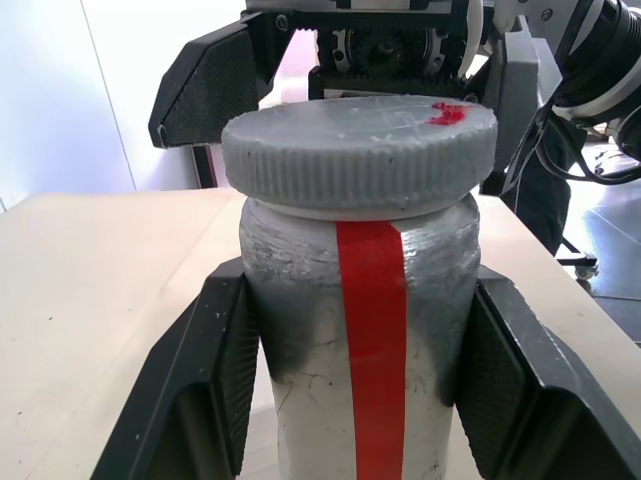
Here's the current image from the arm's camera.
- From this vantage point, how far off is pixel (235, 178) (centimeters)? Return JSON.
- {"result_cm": 6.7}
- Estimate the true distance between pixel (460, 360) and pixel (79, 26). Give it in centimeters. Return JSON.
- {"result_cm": 96.8}
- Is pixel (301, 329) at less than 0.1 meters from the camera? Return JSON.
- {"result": true}
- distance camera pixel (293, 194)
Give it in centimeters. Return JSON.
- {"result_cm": 6.0}
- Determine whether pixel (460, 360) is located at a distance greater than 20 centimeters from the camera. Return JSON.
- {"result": false}
